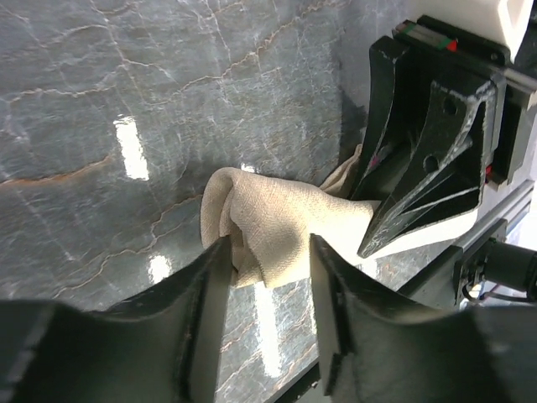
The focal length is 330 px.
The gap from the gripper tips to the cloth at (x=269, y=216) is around 1.5 cm.
